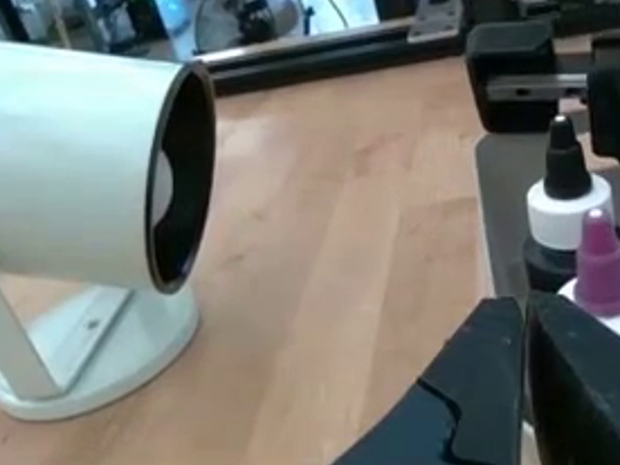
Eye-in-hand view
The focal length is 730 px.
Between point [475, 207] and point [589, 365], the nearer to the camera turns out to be point [589, 365].
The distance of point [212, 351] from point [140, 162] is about 11.8 centimetres.
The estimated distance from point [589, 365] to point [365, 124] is 52.5 centimetres.
